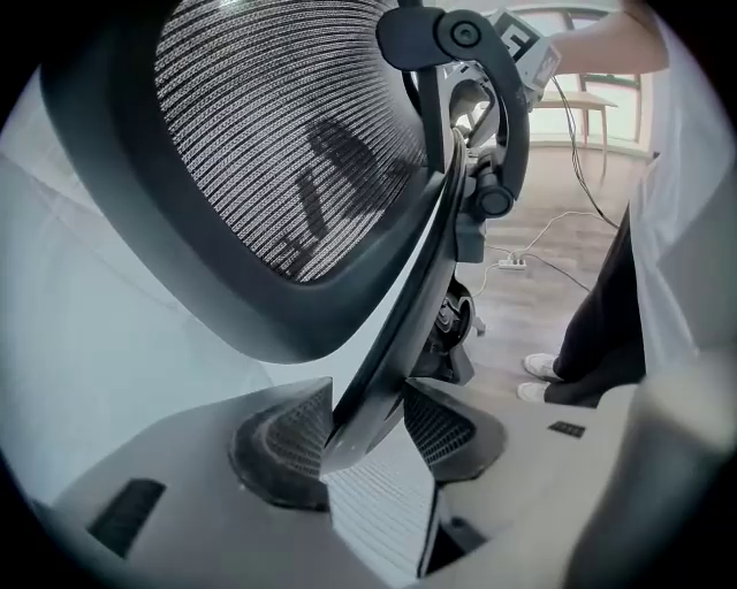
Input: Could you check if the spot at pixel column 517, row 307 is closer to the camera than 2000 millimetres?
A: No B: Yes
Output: B
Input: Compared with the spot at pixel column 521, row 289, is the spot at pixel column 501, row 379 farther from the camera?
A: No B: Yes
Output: A
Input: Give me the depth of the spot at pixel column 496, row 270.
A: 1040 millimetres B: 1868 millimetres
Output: A
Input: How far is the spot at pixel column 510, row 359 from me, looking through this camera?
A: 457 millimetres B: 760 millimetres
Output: B
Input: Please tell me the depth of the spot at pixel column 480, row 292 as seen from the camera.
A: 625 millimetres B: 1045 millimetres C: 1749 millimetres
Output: B
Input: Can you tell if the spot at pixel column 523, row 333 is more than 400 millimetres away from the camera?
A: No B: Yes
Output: B
